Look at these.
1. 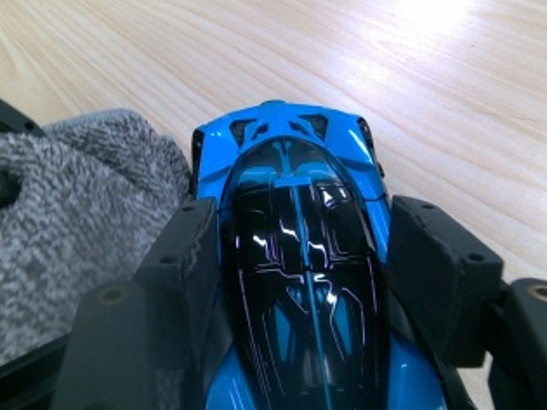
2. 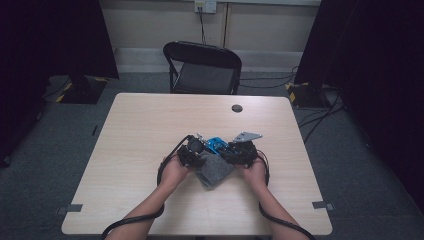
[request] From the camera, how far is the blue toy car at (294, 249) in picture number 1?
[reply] about 8.5 cm
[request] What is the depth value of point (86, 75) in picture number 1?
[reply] about 20.7 cm
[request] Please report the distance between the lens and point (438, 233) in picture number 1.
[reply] about 7.4 cm
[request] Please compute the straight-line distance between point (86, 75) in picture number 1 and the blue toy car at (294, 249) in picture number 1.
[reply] about 18.3 cm
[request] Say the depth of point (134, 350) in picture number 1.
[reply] about 5.2 cm
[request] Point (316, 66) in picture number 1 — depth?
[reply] about 20.4 cm
